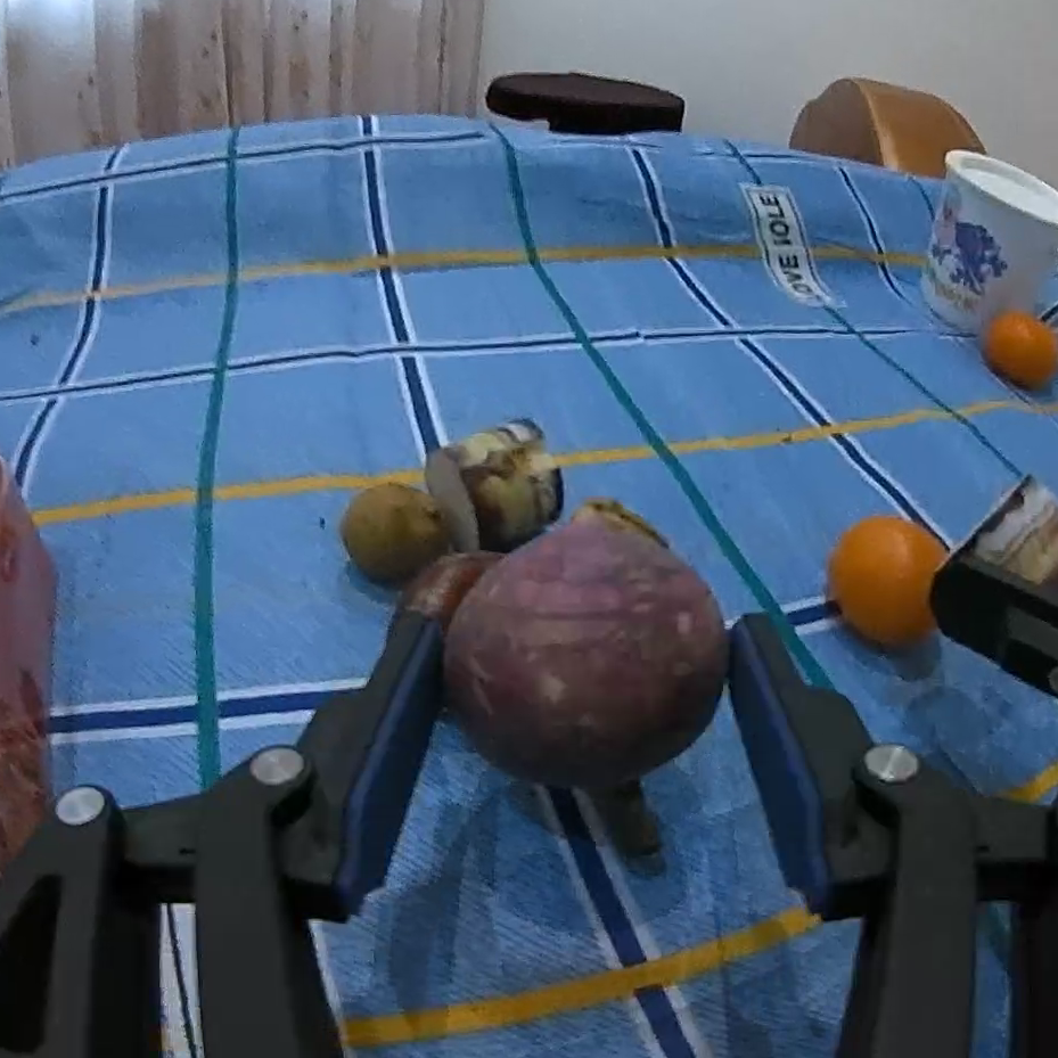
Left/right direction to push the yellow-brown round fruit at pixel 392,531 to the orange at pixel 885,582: right.
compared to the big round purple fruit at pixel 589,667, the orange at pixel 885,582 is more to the right in this shot.
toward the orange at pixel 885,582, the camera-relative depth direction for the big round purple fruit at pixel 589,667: farther
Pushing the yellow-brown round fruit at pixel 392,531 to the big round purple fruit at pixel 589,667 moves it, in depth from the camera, closer
